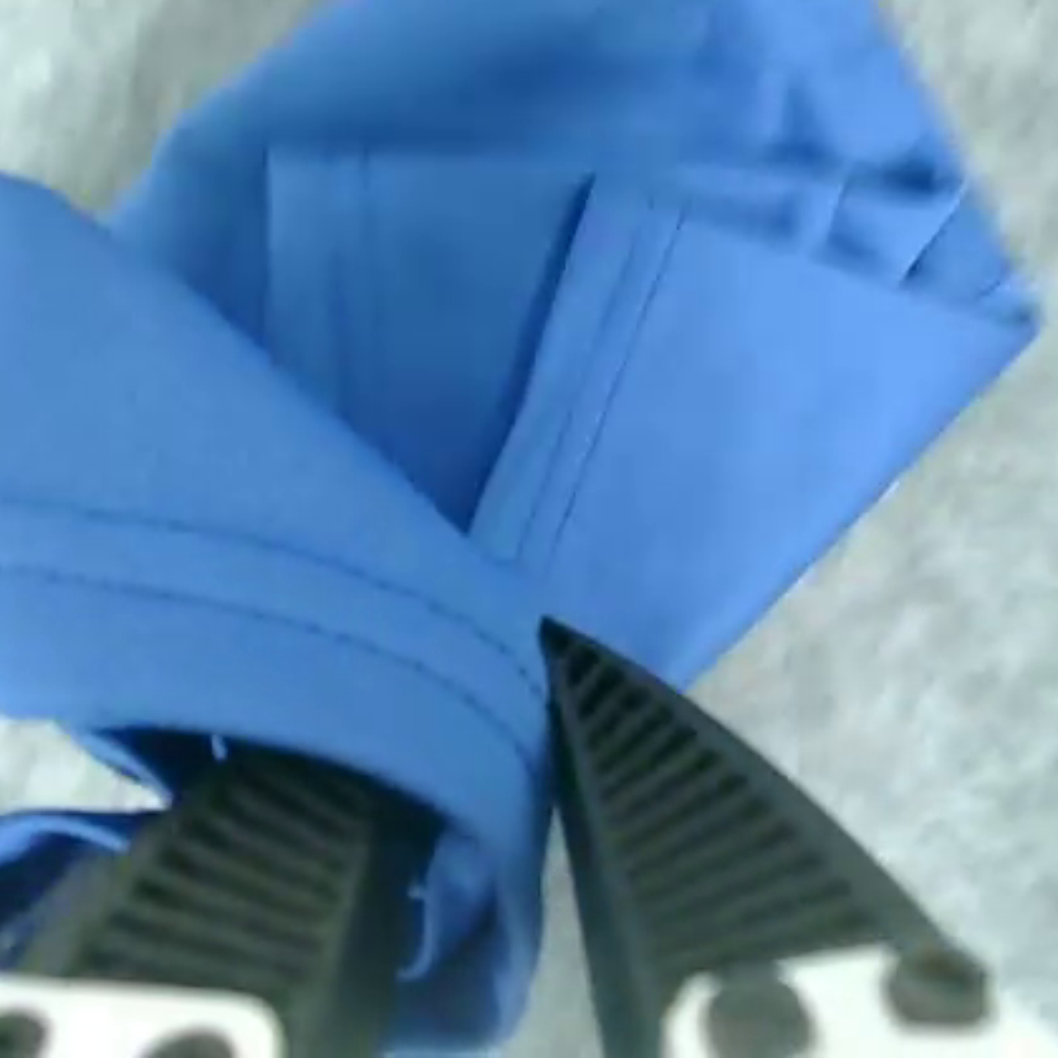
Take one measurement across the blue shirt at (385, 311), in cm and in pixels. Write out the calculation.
True size ≈ 13.5 cm
Opposite edges: (163, 144), (771, 600)
Size in the image = √((771 - 163)² + (600 - 144)²) = 760 px
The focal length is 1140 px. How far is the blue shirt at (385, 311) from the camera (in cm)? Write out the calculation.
Depth = focal length × true size / size in the image = 1140 × 13.5 / 760 = 20.2 cm
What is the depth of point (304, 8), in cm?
20.6
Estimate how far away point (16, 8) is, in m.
0.208
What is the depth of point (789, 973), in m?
0.077
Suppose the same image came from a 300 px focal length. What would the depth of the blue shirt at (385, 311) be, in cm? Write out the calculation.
Depth = focal length × true size / size in the image = 300 × 13.5 / 760 = 5.3 cm
